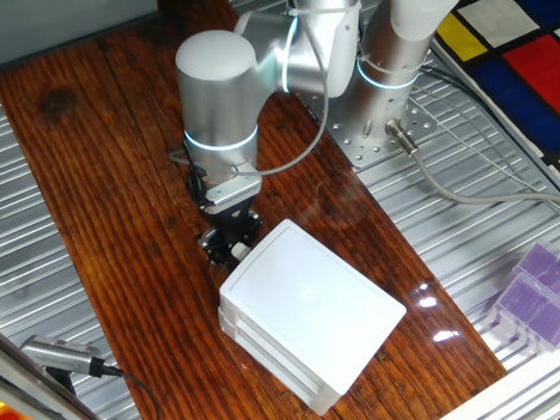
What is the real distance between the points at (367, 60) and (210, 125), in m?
0.49
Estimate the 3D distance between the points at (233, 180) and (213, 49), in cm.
20.6
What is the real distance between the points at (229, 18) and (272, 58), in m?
0.09
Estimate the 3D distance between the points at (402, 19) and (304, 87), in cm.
29.5
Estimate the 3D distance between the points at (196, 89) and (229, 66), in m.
0.05
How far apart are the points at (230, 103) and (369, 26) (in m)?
0.48
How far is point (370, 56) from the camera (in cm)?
104.3
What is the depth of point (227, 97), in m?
0.66
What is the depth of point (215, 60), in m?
0.62
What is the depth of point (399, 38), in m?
0.97
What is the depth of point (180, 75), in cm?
67.3
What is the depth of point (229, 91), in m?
0.66
